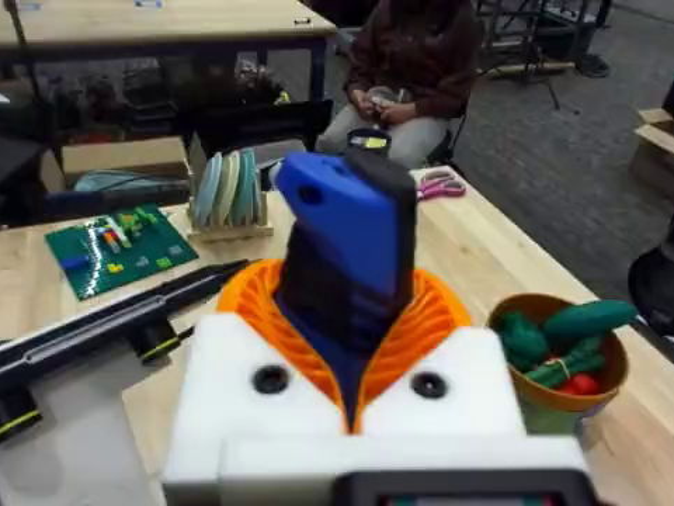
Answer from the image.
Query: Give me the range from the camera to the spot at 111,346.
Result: Approximately 22.9 cm.
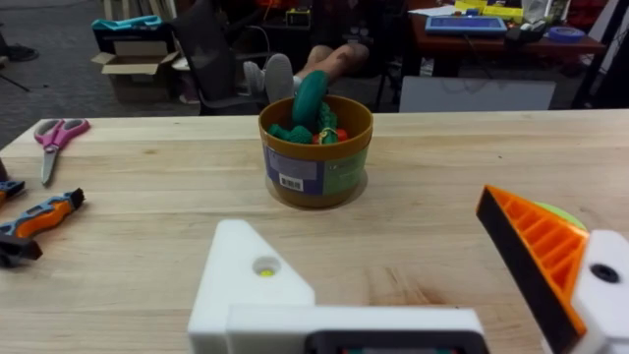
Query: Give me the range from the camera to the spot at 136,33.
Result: Approximately 287.0 cm.
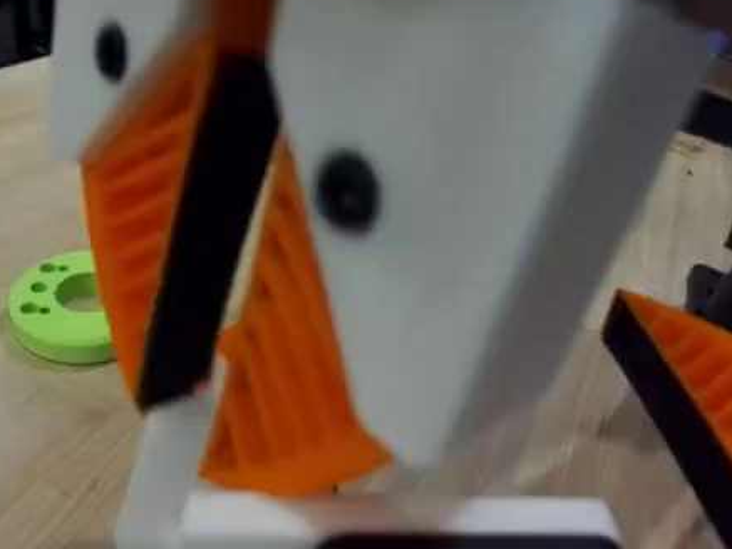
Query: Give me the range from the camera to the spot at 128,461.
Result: Approximately 30.3 cm.
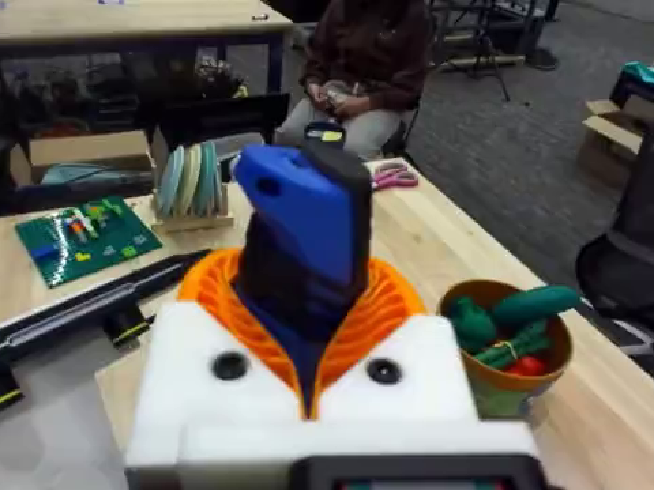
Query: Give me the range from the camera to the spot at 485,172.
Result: Approximately 299.4 cm.
